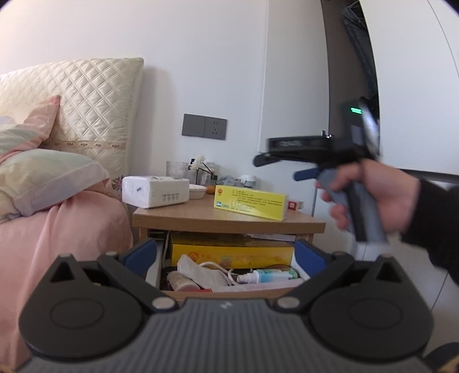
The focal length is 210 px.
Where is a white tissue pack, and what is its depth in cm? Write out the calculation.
Position in the image: (145, 192)
Edges: (155, 176), (155, 206)
Apparent span = 206 - 176 = 30 px
Actual span ≈ 6.0 cm
Distance from the camera = focal length * actual span / apparent span = 210 * 6.0 / 30 = 42.0 cm
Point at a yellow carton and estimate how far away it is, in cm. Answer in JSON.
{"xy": [247, 201], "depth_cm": 45.3}
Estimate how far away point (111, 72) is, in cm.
57.5
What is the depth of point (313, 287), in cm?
6.6
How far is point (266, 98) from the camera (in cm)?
83.3
